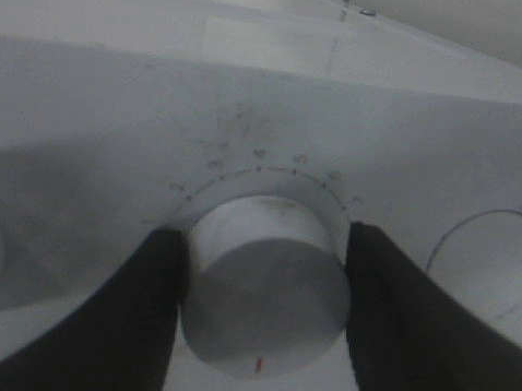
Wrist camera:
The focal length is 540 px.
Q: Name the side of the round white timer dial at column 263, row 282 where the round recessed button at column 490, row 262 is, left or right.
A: right
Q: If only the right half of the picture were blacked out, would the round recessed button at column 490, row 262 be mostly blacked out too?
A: yes
